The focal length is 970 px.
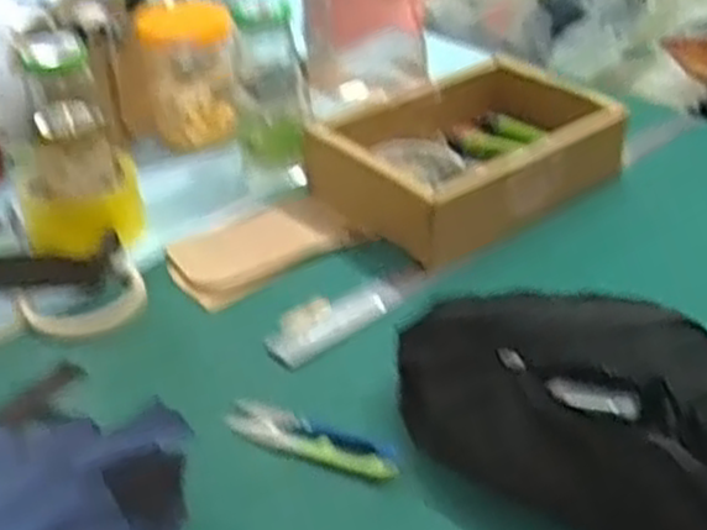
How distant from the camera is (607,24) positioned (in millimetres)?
2004

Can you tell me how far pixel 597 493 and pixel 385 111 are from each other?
1.500 ft

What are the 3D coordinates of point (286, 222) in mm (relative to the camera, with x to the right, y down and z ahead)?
(-56, -35, 823)

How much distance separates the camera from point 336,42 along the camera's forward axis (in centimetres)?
89.1

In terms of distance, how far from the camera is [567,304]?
0.607m

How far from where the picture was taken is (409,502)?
57.7 centimetres

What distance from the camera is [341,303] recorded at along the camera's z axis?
0.735m

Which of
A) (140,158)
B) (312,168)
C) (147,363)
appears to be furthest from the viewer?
(140,158)

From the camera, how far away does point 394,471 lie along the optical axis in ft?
1.944

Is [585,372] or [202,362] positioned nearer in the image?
[585,372]

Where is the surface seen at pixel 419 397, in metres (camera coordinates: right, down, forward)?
(0.041, 0.081, 0.597)

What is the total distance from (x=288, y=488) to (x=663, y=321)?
25.2cm

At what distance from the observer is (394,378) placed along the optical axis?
64.5 centimetres

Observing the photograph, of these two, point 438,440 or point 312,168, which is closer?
point 438,440

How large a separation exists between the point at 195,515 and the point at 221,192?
377 mm

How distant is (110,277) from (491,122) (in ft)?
1.302

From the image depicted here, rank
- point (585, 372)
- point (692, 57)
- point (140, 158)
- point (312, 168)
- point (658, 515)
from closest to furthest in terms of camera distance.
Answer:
point (658, 515) → point (585, 372) → point (312, 168) → point (140, 158) → point (692, 57)

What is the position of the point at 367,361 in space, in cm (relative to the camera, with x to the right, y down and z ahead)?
(1.0, 6.6, 66.5)

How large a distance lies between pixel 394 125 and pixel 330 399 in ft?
1.088

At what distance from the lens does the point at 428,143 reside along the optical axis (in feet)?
2.995

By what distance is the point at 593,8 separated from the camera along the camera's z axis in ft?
6.731

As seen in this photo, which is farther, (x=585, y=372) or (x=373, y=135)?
(x=373, y=135)

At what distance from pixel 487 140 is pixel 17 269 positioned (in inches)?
16.57
